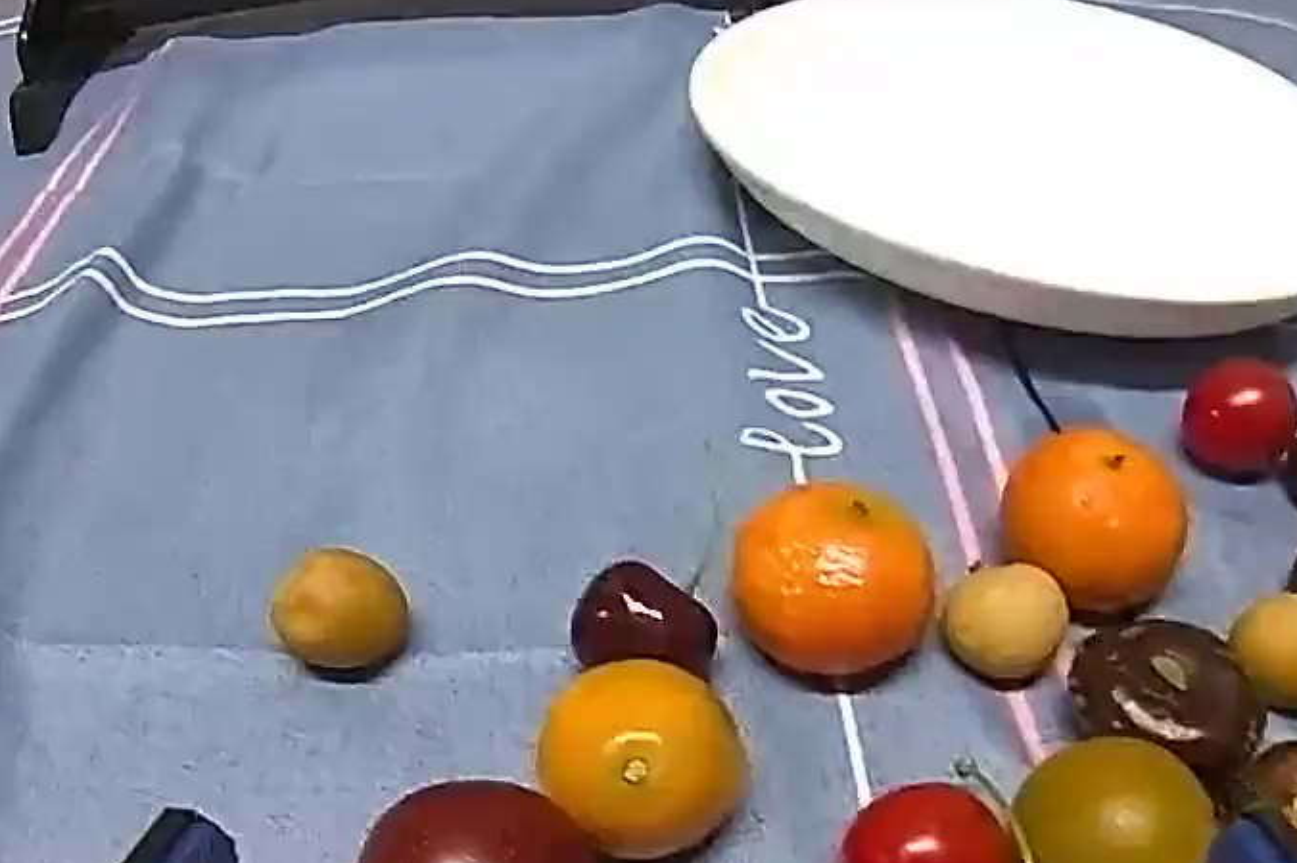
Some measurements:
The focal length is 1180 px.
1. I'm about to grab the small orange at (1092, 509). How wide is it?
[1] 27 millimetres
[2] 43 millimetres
2
